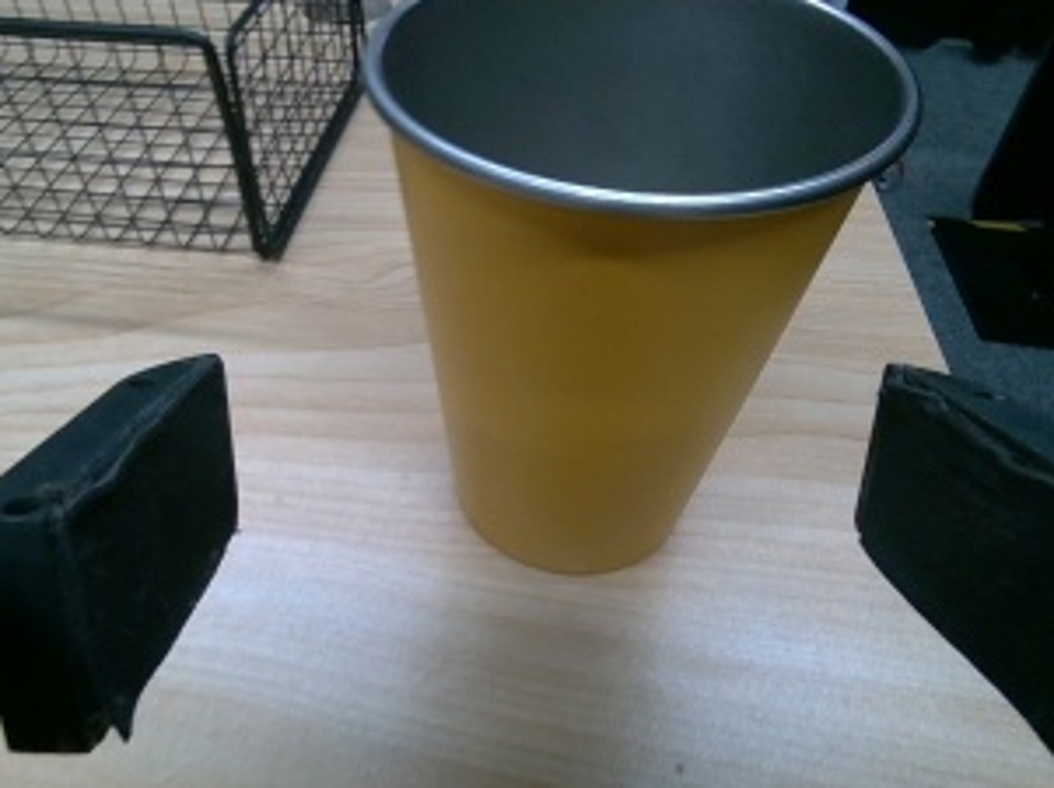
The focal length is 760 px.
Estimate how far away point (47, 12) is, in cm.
41.3
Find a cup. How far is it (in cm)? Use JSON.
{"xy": [646, 113], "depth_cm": 16.4}
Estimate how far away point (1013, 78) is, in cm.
172.7
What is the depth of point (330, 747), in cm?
15.4
